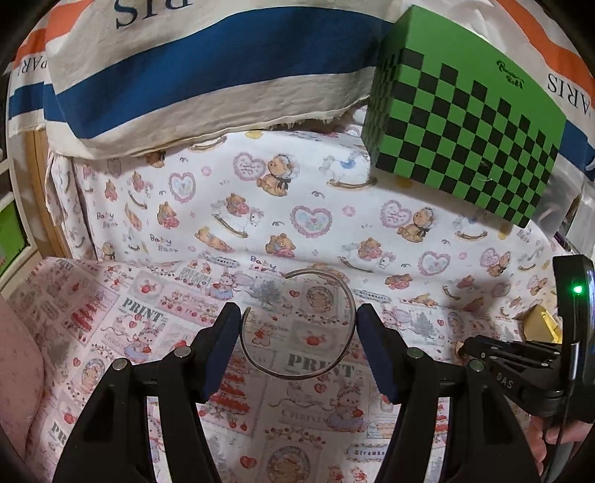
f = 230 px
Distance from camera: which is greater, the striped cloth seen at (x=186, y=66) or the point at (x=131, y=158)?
I'd go with the point at (x=131, y=158).
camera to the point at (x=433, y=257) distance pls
Roughly 0.196 m from the viewpoint.
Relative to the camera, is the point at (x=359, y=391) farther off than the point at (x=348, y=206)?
no
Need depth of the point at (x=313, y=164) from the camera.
Looks like 0.173 m.
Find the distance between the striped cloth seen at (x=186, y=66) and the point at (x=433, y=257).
0.275 m
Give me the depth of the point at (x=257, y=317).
About 0.195 m.
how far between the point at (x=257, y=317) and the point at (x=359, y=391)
~0.108 m
